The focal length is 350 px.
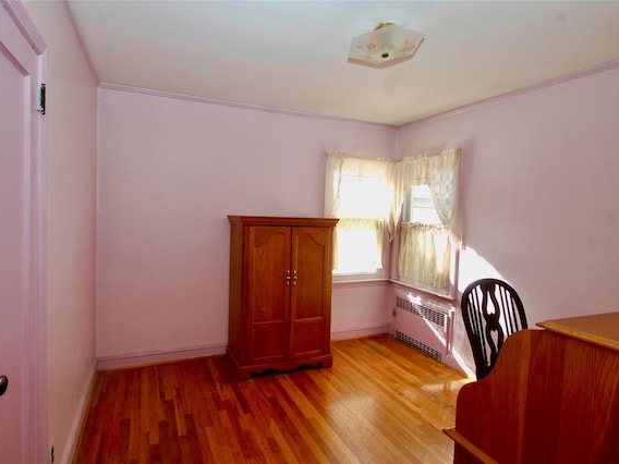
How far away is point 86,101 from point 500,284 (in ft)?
9.91

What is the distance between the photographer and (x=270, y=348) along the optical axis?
322 centimetres

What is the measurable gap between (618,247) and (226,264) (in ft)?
10.2

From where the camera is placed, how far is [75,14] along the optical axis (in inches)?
75.7

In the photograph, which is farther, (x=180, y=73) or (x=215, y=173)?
(x=215, y=173)

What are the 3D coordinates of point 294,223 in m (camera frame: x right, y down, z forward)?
(-0.14, -0.08, 3.24)

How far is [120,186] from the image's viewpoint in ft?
10.1

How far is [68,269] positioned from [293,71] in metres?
2.03

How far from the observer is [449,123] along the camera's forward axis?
142 inches

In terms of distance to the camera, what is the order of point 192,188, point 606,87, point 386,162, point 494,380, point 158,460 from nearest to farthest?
point 494,380 → point 158,460 → point 606,87 → point 192,188 → point 386,162

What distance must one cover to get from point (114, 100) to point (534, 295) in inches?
152

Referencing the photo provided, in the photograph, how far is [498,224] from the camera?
3.13 metres

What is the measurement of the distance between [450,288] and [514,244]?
0.77m

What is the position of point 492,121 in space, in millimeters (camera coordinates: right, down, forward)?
(1620, -984, 3182)

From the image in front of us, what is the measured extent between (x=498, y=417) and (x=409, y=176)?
3228 mm

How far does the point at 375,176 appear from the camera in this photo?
4.13m

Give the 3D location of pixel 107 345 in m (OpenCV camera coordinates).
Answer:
(-1.83, 1.03, 3.12)

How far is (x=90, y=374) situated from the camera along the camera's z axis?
9.15 feet

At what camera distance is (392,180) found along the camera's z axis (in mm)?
4209

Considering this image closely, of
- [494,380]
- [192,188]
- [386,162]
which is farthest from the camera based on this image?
[386,162]

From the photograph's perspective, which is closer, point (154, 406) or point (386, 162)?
point (154, 406)

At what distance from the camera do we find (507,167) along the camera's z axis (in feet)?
10.0

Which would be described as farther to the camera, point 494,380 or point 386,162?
point 386,162
